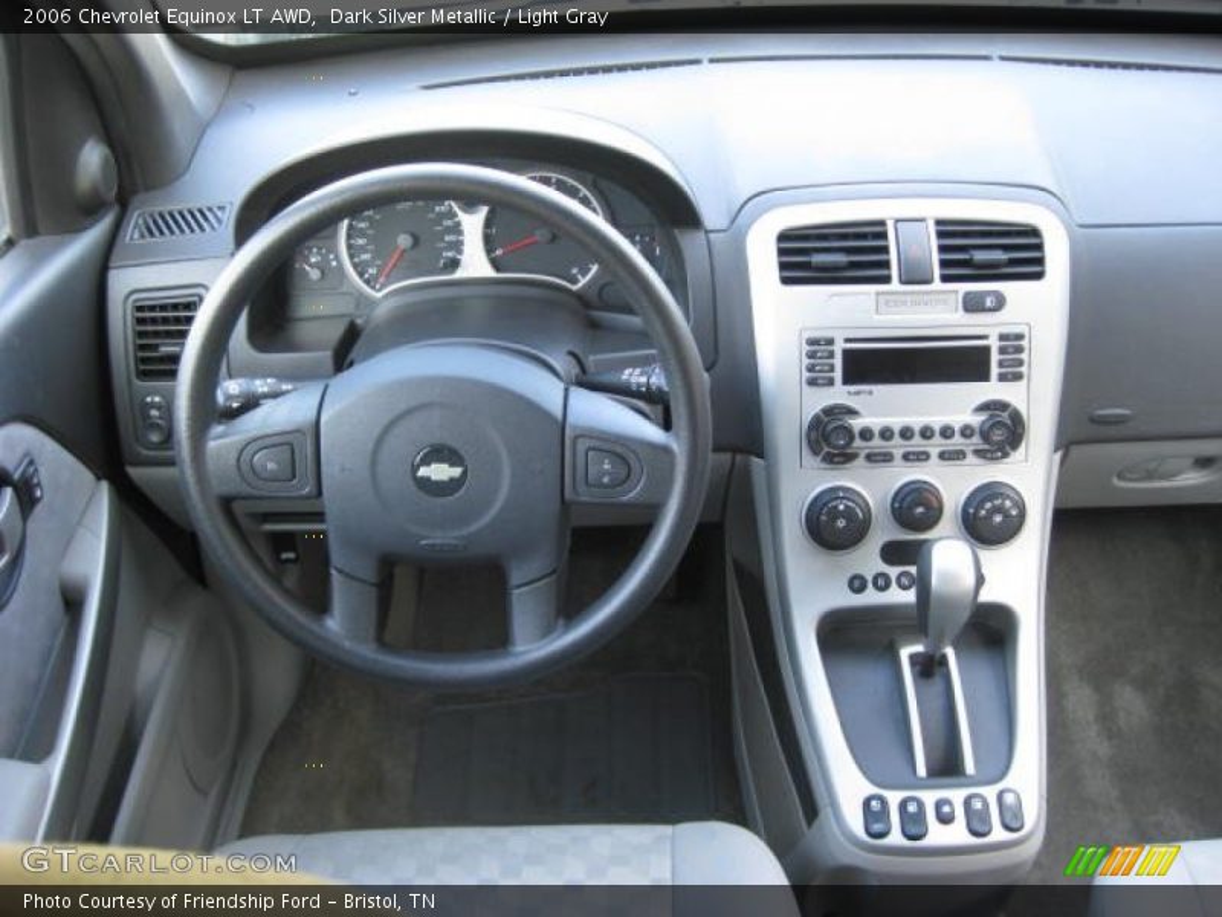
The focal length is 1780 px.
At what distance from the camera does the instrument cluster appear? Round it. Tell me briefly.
About 161 cm from the camera.
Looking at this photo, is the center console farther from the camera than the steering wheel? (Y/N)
Y
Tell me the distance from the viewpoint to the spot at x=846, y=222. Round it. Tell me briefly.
Estimated at 155 cm.
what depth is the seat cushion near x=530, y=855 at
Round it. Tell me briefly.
134 cm or so.
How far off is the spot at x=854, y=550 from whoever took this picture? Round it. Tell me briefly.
About 157 cm from the camera.
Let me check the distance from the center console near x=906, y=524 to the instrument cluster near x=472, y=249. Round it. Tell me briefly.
About 46 cm, straight-line.
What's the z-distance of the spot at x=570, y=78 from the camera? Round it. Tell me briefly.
Somewhere near 166 cm.
